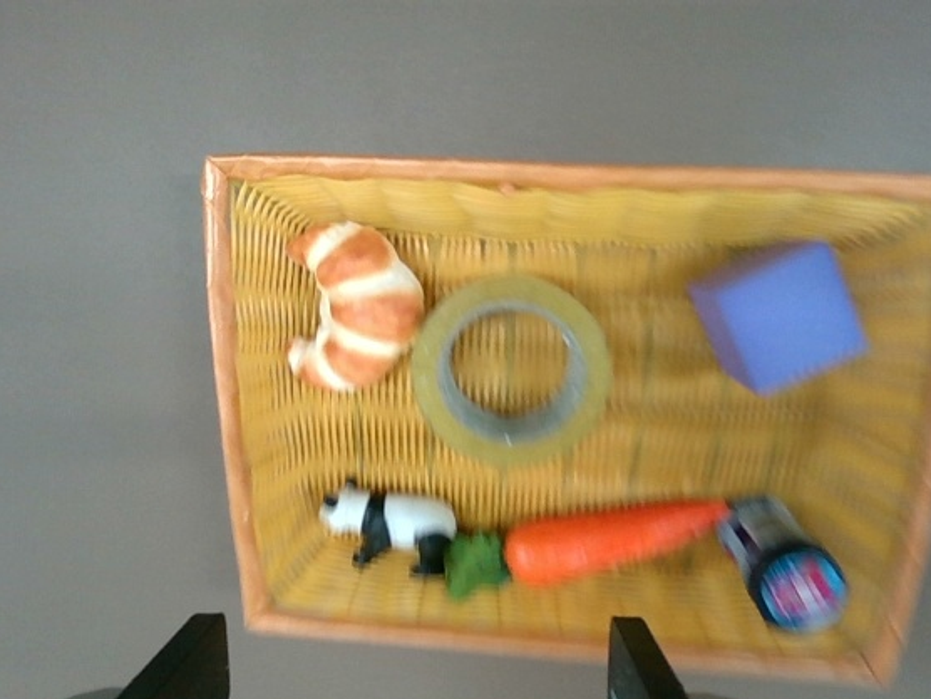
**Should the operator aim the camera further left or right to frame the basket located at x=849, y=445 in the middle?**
right

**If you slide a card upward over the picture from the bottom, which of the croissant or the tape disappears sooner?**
the tape

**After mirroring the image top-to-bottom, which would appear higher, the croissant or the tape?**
the tape

